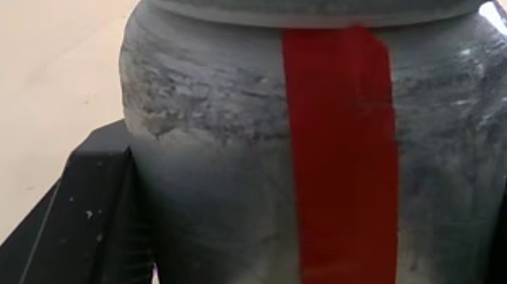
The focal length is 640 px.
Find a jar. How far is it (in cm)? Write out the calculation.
Position in the image: (327, 271)
Endpoints: (138, 172), (506, 172)
Size in the image = 506 - 138 = 368 px
Actual size ≈ 4.1 cm
Distance = focal length · actual size / size in the image = 640 · 4.1 / 368 = 7.1 cm
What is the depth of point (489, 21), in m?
0.07
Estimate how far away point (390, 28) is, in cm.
6.1
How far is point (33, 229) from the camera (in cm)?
7.0
